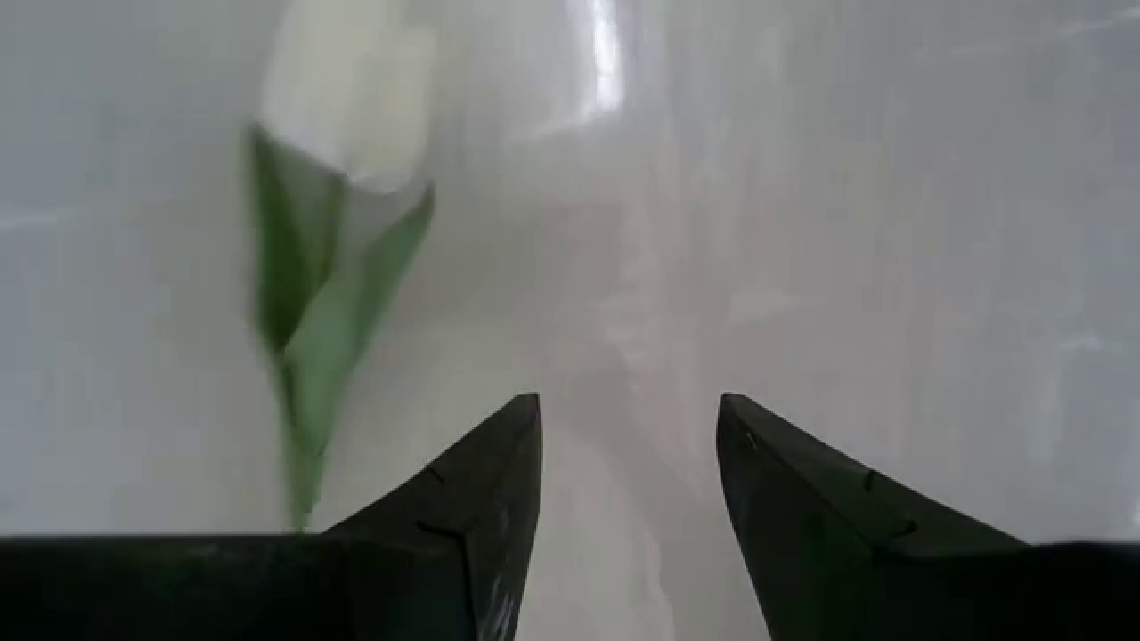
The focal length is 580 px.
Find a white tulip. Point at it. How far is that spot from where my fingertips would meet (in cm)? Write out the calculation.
Where the fingertips would meet: pixel (634, 421), depth ≈ 10.9 cm
White tulip: pixel (339, 52), depth ≈ 14.2 cm
Forward = object depth − fingertip depth = 14.2 − 10.9 = 3.3 cm
Right of the fingertips ≈ -7.0 cm
Down from the fingertips ≈ -8.6 cm
Distance = √(forward² + right² + down²) = √(3.3² + (-7.0)² + (-8.6)²) = 11.6 cm
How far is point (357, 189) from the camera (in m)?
0.148
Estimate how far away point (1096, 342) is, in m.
0.230
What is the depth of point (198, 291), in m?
0.150
